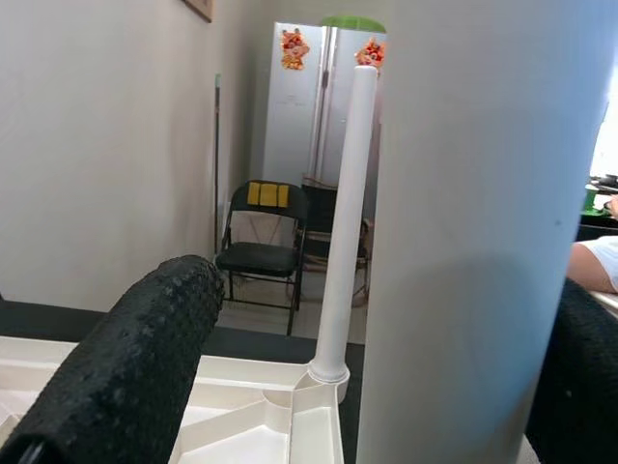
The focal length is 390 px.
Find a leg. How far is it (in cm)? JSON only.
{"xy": [472, 242], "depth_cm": 6.0}
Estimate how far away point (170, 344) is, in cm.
6.9
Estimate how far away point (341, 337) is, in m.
0.469
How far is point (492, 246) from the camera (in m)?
0.060
